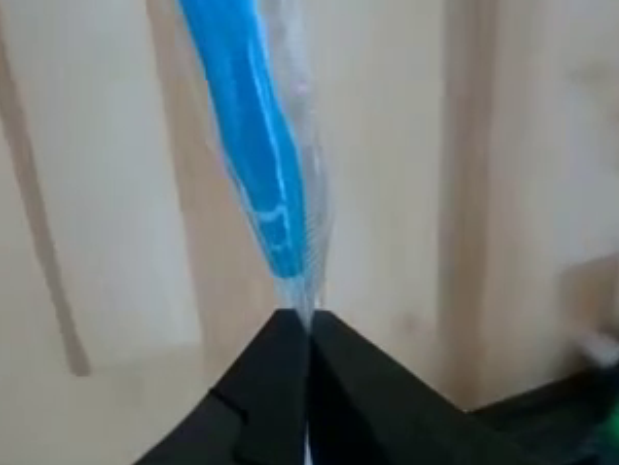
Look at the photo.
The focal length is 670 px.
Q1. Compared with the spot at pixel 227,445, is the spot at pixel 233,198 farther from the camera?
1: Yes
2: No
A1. 1: Yes

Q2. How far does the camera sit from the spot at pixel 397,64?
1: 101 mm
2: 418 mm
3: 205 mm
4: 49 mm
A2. 3: 205 mm

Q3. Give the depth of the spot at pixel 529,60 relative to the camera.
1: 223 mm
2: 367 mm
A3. 1: 223 mm

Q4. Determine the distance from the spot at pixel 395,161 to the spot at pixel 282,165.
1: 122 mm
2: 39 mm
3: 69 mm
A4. 1: 122 mm

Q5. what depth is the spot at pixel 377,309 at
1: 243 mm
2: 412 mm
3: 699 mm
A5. 1: 243 mm

